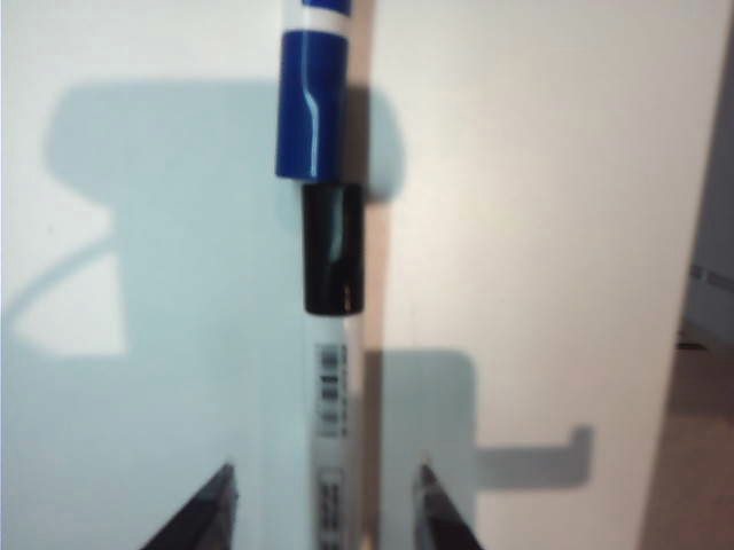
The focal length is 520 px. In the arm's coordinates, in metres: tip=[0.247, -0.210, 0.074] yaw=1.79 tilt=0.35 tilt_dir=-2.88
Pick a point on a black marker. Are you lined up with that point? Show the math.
Black marker: at (330, 435)
Spot straight below the gripper: (341, 409)
Error right in the picture ≈ -0.002 m
Error up in the picture ≈ -0.007 m
Picture right, in the arm's axes = (cos(yaw), sin(yaw)) = (cos(1.79), sin(1.79)) = (-0.217, 0.976)
Picture up, in the arm's axes = (-sin(yaw), cos(yaw)) = (-0.976, -0.217)
Move = error right · picture right + error up · picture up = -0.002 · (-0.217, 0.976) + (-0.007) · (-0.976, -0.217) = (0.007, 0.000) m
Target = tip + move = (0.247, -0.210) + (0.007, 0.000) = (0.254, -0.210) m
Length of the move = √(0.007² + 0.000²) = 0.007 m
Lined up (within 0.02 m)? 0.007 < 0.02, so yes
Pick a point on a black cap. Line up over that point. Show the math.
Black cap: at (333, 250)
Spot straight below the gripper: (341, 409)
Error right in the picture ≈ -0.002 m
Error up in the picture ≈ 0.039 m
Picture right, in the arm's axes = (cos(yaw), sin(yaw)) = (cos(1.79), sin(1.79)) = (-0.217, 0.976)
Picture up, in the arm's axes = (-sin(yaw), cos(yaw)) = (-0.976, -0.217)
Move = error right · picture right + error up · picture up = -0.002 · (-0.217, 0.976) + 0.039 · (-0.976, -0.217) = (-0.038, -0.010) m
Target = tip + move = (0.247, -0.210) + (-0.038, -0.010) = (0.209, -0.220) m
Length of the move = √((-0.038)² + (-0.010)²) = 0.039 m
Lined up to begin with (within 0.02 m)? 0.039 ≥ 0.02, so no
